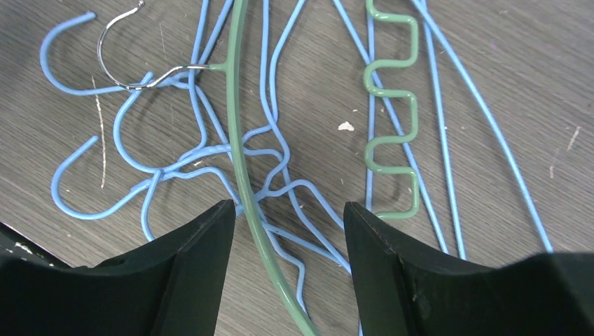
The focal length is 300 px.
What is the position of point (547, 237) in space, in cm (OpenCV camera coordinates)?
(17.0, 4.4, 20.0)

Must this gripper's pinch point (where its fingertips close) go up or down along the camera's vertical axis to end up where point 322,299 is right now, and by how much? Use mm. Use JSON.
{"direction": "down", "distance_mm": 71}

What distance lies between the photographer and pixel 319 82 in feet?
0.682

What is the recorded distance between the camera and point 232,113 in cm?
19.2

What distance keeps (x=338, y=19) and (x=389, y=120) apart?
0.077 meters

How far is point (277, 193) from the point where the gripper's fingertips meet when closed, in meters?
0.048

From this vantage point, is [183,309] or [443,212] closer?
[183,309]

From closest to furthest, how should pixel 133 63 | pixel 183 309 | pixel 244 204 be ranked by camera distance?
pixel 183 309, pixel 244 204, pixel 133 63

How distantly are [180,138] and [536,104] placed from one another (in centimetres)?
24.5

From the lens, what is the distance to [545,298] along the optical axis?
0.116 ft

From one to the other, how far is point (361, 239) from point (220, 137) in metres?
0.131

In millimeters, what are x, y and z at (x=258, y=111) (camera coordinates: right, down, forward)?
(-24, -42, 210)

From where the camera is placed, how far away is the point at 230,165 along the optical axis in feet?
0.695

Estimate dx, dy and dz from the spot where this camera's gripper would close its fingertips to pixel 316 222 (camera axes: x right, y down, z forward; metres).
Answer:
(0.019, 0.017, 0.062)

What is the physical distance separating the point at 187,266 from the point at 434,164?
7.04 inches

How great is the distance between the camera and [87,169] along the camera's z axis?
0.217m

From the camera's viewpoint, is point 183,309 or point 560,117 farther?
point 560,117

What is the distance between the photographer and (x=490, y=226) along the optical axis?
206 millimetres

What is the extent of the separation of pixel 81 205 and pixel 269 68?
168 mm

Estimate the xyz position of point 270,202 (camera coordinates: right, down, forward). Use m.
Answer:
(-0.016, 0.021, 0.212)

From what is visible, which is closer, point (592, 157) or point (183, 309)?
point (183, 309)

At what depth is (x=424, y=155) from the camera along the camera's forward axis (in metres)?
0.207

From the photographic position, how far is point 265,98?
20.0cm

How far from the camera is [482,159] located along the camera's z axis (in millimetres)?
205

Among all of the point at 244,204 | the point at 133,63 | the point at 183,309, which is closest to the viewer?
the point at 183,309

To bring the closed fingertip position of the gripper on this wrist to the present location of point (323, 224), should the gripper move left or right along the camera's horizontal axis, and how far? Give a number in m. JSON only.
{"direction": "right", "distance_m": 0.024}

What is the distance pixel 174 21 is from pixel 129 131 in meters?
0.084
